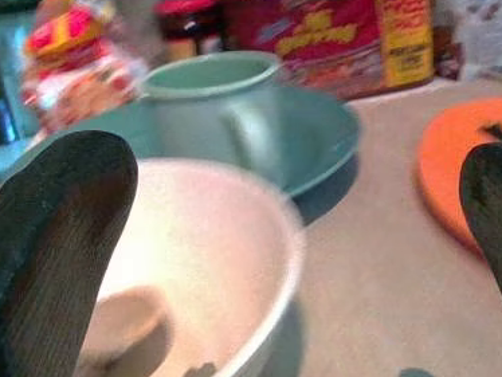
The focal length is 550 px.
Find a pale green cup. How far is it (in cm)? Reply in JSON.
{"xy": [214, 102], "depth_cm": 28.4}
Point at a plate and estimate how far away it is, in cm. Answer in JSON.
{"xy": [321, 128], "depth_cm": 37.6}
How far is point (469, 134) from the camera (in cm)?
35.8
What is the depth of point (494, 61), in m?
0.477
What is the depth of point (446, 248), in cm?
26.5
